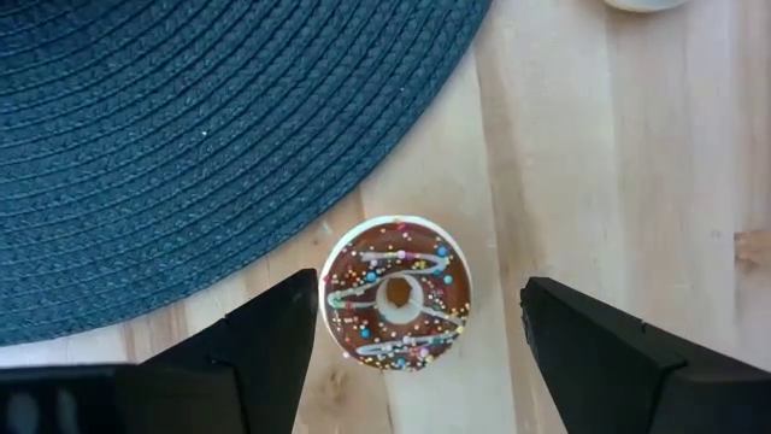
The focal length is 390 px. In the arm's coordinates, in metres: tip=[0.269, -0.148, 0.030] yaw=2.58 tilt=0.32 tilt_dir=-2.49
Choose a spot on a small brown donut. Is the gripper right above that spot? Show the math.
Small brown donut: at (395, 293)
Going straight down, the gripper lands at: (420, 284)
Error right in the picture ~ -0.007 m
Error up in the picture ~ -0.003 m
Picture right, in the arm's axes = (cos(yaw), sin(yaw)) = (cos(2.58), sin(2.58)) = (-0.846, 0.533)
Picture up, in the arm's axes = (-sin(yaw), cos(yaw)) = (-0.533, -0.846)
Move = error right * picture right + error up * picture up = -0.007 * (-0.846, 0.533) + (-0.003) * (-0.533, -0.846) = (0.008, -0.001) m
Target = tip + move = (0.269, -0.148) + (0.008, -0.001) = (0.277, -0.149) m
Length of the move = sqrt(0.008**2 + (-0.001)**2) = 0.008 m
Lined up (within 0.02 m)? 0.008 < 0.02, so yes
